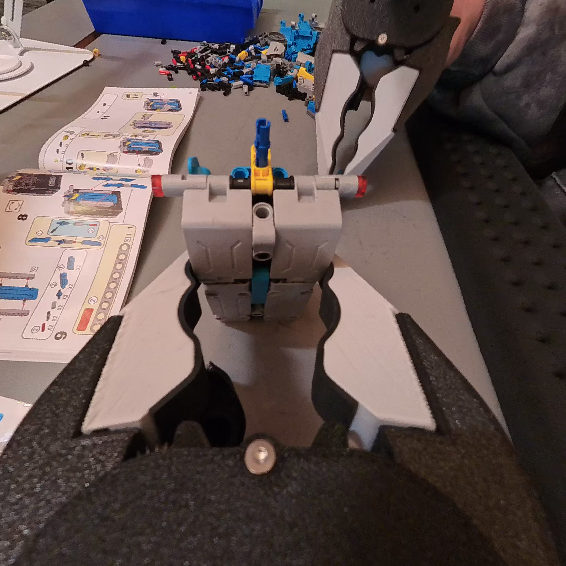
### camera to point (547, 233) distance pls
Reply in plain English.
Somewhere near 9.7 in.

### How much depth separates point (150, 286) from point (335, 56)? Reply in plain English.
Looks like 4.4 in.

### Is point (115, 235) set back farther from the camera than point (564, 240)? True or false?
false

### Estimate depth: point (336, 85). Reply in plain English.
It's about 8.5 in away.

### distance from camera to point (127, 158)? Reply in plain English.
Point (127, 158) sits about 10.3 in away.

### What distance is there between point (564, 240) and point (335, 56)? Reply in plain English.
Roughly 9.3 in.

